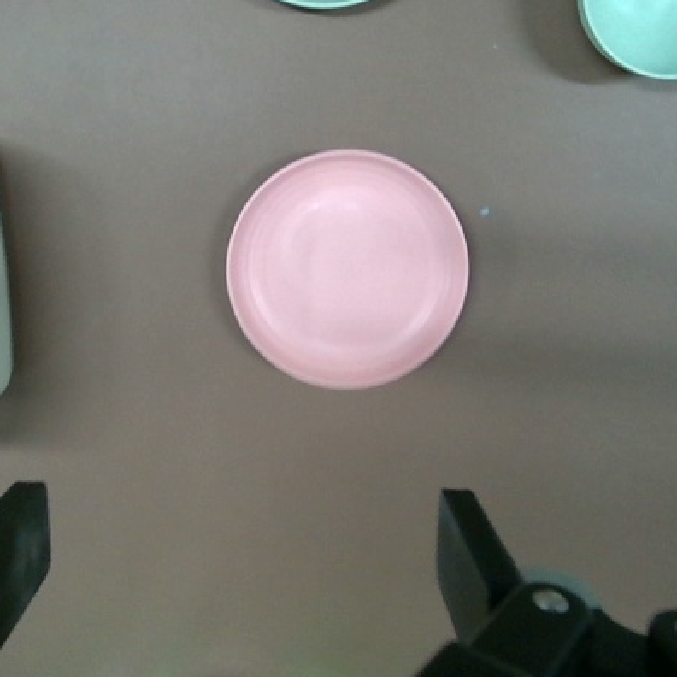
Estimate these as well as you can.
In the wrist view, how should the gripper be shifted to sit in line with the plate located at (346, 250), in centimeters? 6.1 centimeters right; 4.7 centimeters up.
How far away from the viewer does the plate located at (346, 250) sit, in centimeters? 56.2 centimeters.
